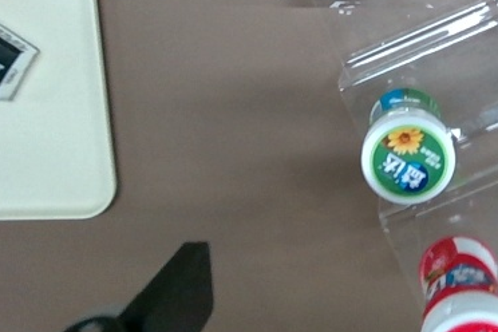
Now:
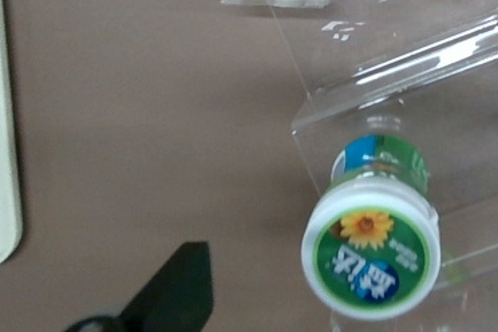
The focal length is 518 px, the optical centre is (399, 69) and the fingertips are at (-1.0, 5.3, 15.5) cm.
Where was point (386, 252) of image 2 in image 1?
[419, 156]
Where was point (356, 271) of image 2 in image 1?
[399, 170]
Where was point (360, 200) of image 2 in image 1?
[399, 121]
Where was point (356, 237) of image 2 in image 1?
[399, 147]
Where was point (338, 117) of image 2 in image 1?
[371, 78]
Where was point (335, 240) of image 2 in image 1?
[384, 149]
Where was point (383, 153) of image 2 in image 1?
[409, 97]
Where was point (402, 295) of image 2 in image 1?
[430, 186]
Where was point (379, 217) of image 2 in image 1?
[413, 132]
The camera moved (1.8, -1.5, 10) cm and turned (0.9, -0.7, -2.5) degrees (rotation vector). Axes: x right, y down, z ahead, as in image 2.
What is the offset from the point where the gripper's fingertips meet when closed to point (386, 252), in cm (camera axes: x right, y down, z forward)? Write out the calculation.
In image 1: (419, 156)
Lens distortion: small
With the camera's turn undone = (419, 156) rotated by (-0.9, 0.7, 2.5) degrees = (421, 165)
Disparity in y = 165 − 252 = -87 px
Pixels from centre = 165 − 69 = 96 px
Depth = (focal length × move down − pixels from centre × move ahead) / disparity = (518 × (-1.5) − 96 × 10) / (-87) = (-777 − 960) / (-87) = -1737 / (-87) = 20.0 cm
Right of the camera = (x − centre x) × depth / focal length = (386 − 399) × 20.0 / 518 = -0.5 cm
Down from the camera = (y − centre y) × depth / focal length = (252 − 69) × 20.0 / 518 = 7.1 cm
From the fingertips = (right, down, depth) − fingertips = (-0.5, 7.1, 20.0) − (-1.0, 5.3, 15.5) = (0.5, 1.8, 4.5) cm
Is that point where the fingertips would close? no
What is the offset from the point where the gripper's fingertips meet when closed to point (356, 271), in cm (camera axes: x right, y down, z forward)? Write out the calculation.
In image 1: (399, 170)
Lens distortion: small
With the camera's turn undone = (399, 170) rotated by (-0.9, 0.7, 2.5) degrees = (401, 179)
Disparity in y = 179 − 271 = -92 px
Pixels from centre = 179 − 69 = 110 px
Depth = (focal length × move down − pixels from centre × move ahead) / disparity = (518 × (-1.5) − 110 × 10) / (-92) = (-777 − 1100) / (-92) = -1877 / (-92) = 20.4 cm
Right of the camera = (x − centre x) × depth / focal length = (356 − 399) × 20.4 / 518 = -1.7 cm
Down from the camera = (y − centre y) × depth / focal length = (271 − 69) × 20.4 / 518 = 8.0 cm
From the fingertips = (right, down, depth) − fingertips = (-1.7, 8.0, 20.4) − (-1.0, 5.3, 15.5) = (-0.7, 2.7, 4.9) cm
Is that point where the fingertips would close? no
